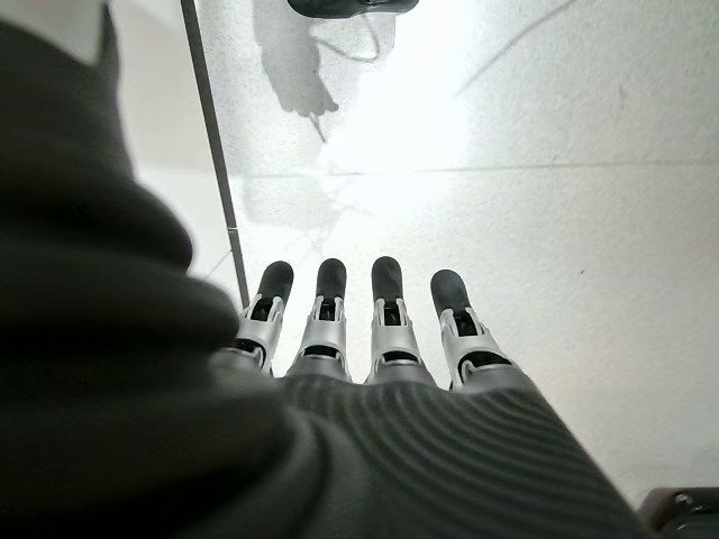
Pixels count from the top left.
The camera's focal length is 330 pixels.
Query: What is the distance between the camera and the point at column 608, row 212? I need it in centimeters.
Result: I'd say 51.5cm.
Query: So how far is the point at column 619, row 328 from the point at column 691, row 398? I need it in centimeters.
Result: Straight line: 23.9cm.
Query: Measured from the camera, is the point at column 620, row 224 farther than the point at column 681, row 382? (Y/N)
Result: N.
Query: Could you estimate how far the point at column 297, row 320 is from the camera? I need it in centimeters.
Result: That's 71.7cm.
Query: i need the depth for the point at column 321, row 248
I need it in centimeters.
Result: Estimated at 62.8cm.
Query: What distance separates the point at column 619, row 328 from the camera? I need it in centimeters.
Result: The point at column 619, row 328 sits about 59.7cm away.
